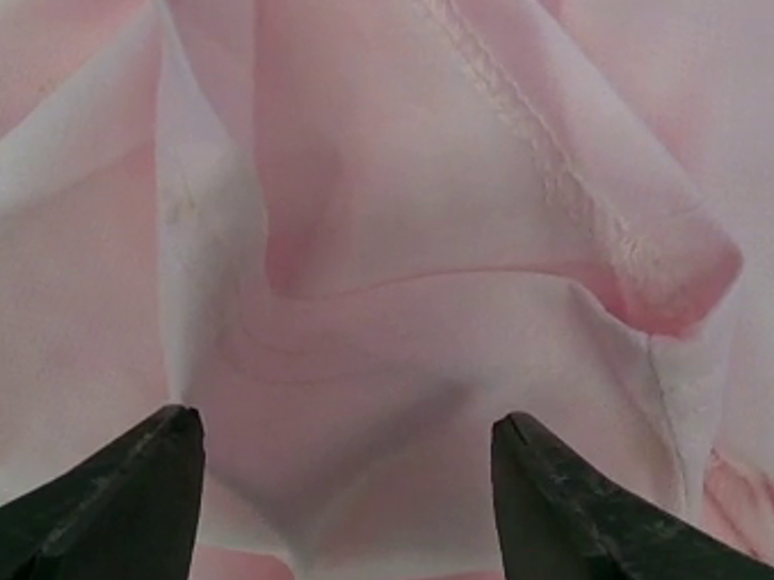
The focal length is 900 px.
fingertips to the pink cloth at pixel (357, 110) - 5.6 cm
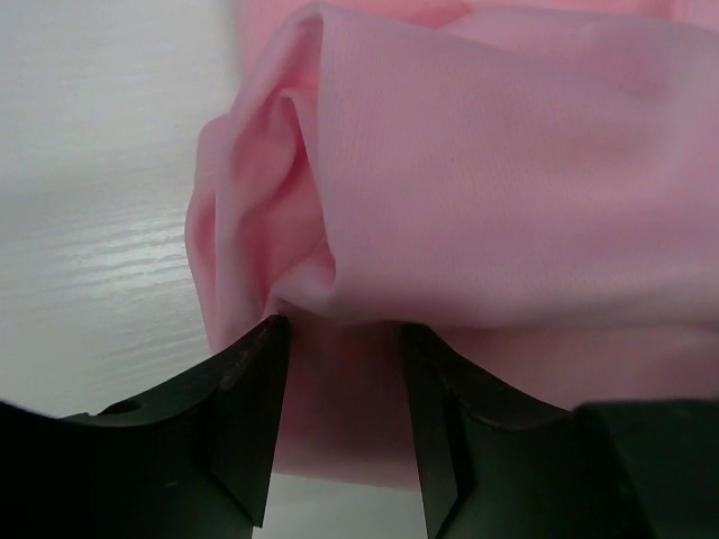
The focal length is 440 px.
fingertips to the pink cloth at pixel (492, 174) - 6.7 cm
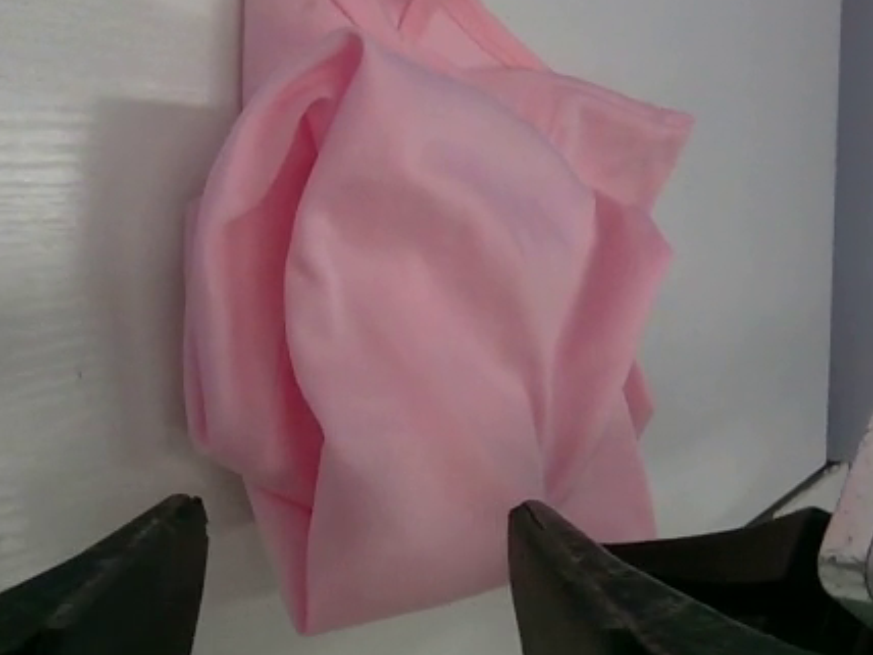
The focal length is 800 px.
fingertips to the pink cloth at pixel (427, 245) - 10.8 cm
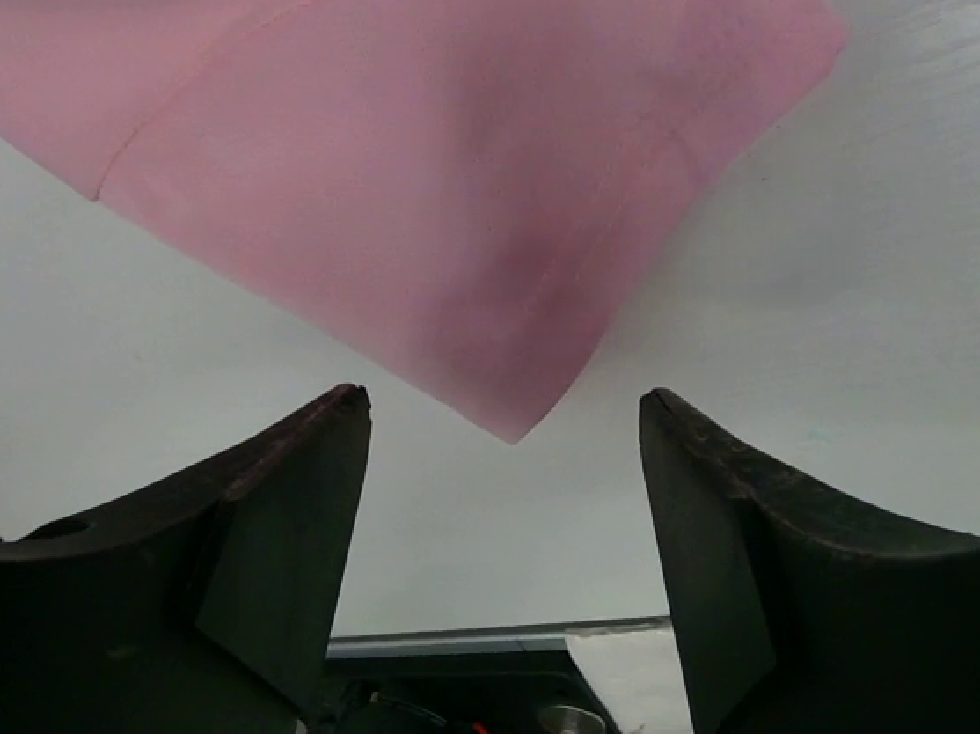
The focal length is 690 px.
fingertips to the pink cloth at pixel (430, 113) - 6.6 cm
